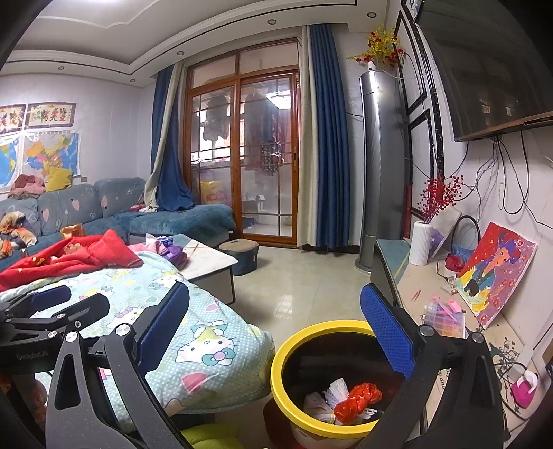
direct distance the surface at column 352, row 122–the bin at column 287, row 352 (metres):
2.13
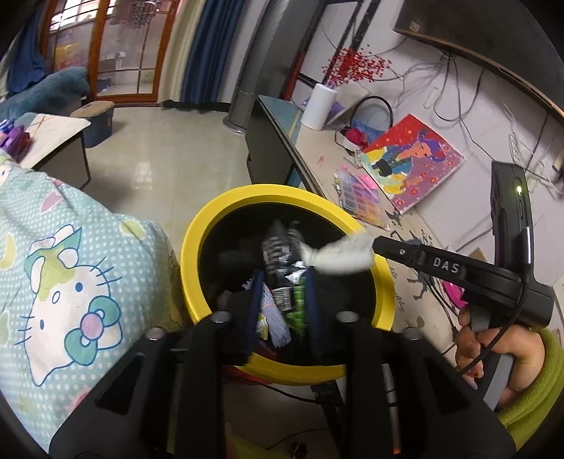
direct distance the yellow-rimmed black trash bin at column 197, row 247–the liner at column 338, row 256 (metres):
0.15
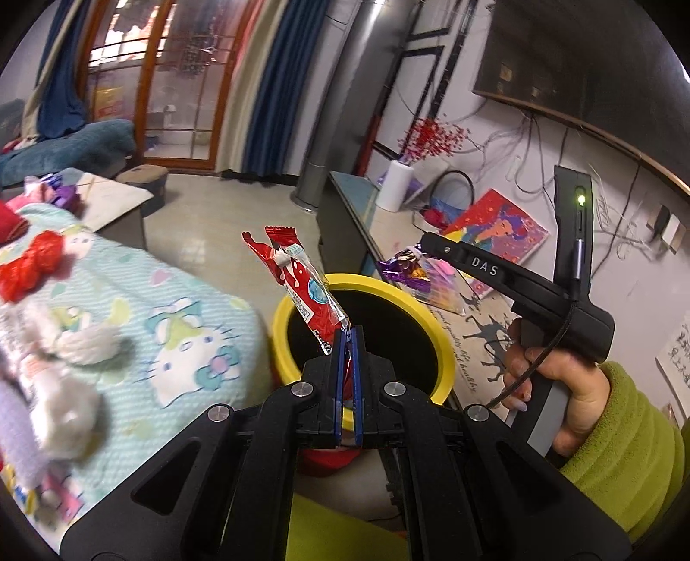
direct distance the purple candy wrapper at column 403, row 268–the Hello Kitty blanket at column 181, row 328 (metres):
0.22
